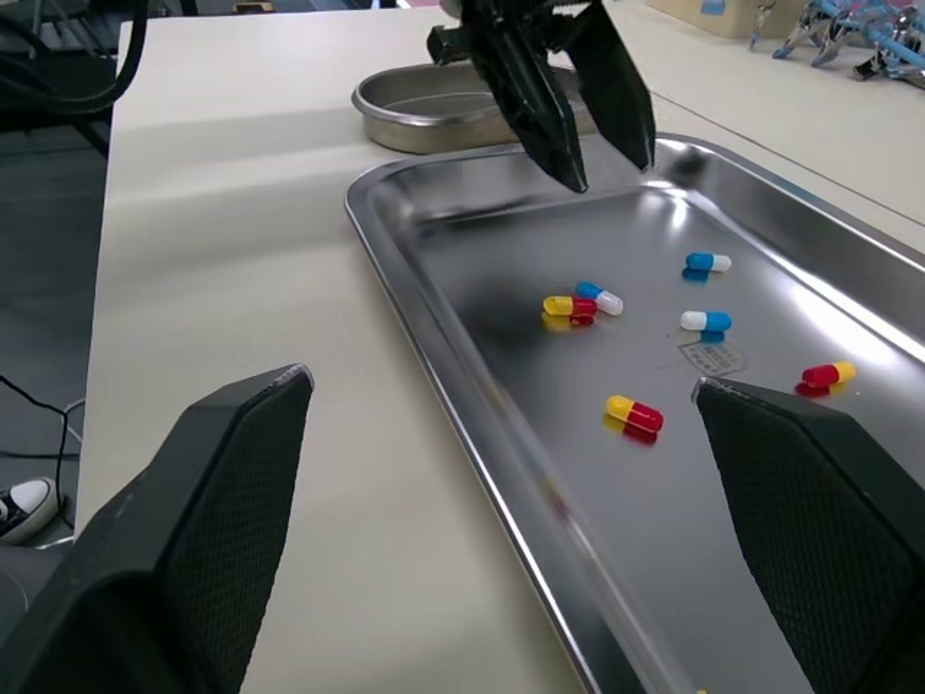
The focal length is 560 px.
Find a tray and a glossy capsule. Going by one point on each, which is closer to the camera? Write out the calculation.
Tray: pixel (614, 516), depth ≈ 15.7 cm
Glossy capsule: pixel (627, 411), depth ≈ 18.3 cm
Comparison: 15.7 < 18.3
Answer: tray
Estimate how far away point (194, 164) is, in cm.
32.4
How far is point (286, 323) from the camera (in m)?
0.217
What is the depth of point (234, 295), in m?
0.229
